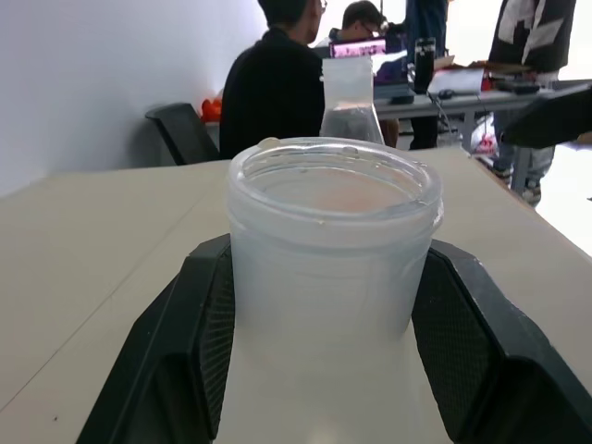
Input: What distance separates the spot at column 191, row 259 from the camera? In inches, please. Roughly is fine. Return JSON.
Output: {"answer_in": 3}
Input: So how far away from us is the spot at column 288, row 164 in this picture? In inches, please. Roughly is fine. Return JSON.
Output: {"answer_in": 4}
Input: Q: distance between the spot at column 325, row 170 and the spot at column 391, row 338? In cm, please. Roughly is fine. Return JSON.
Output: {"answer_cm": 5}
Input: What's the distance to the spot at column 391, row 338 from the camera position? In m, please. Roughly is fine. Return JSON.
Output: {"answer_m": 0.09}
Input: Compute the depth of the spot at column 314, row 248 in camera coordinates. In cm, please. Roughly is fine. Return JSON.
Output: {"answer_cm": 7}
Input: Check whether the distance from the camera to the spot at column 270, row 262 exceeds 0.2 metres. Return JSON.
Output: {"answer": false}
